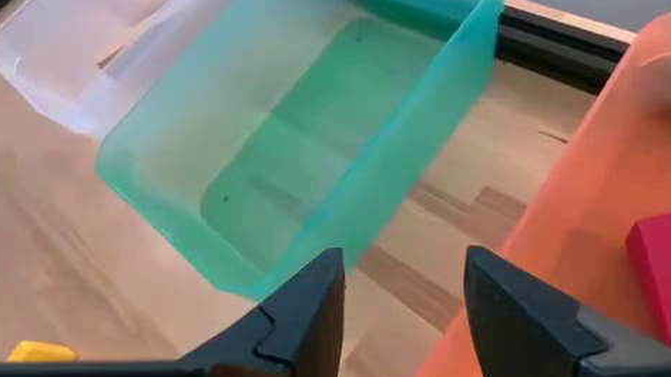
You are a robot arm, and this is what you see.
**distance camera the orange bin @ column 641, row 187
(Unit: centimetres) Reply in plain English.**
It's roughly 19.8 centimeters from the lens.

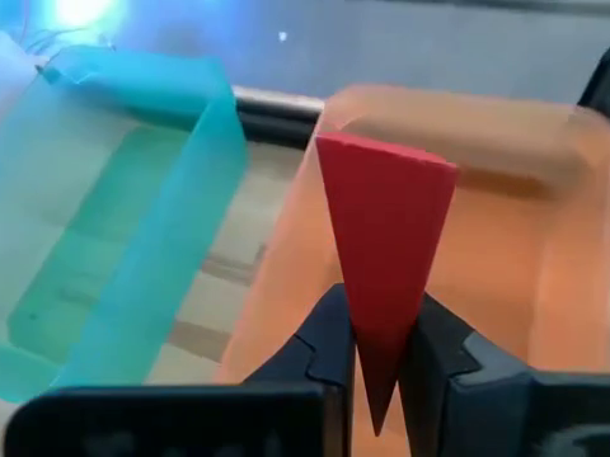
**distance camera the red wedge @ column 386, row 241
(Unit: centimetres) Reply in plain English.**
It's roughly 6.9 centimeters from the lens.

